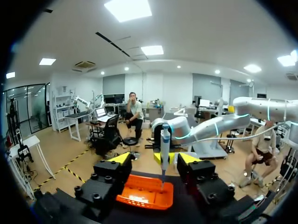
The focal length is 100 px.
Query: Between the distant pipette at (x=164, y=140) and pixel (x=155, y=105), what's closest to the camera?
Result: distant pipette at (x=164, y=140)
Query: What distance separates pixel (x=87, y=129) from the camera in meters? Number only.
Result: 3.22
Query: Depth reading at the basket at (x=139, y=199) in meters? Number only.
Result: 0.37
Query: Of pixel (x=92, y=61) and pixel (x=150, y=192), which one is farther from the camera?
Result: pixel (x=92, y=61)
